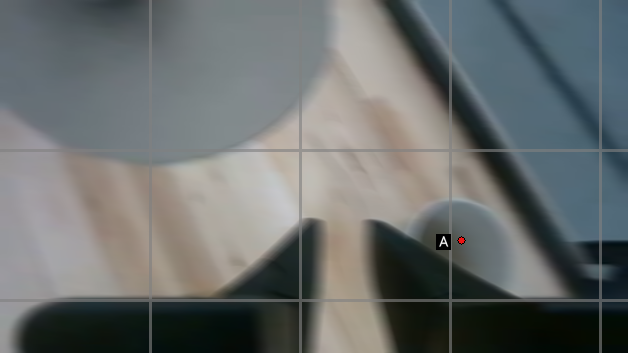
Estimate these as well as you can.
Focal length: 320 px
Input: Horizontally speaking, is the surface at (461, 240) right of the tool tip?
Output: Yep.
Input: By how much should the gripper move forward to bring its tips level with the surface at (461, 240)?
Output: Approximately 13.6 cm.
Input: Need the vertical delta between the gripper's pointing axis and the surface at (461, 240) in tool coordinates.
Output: 8.6 cm down.
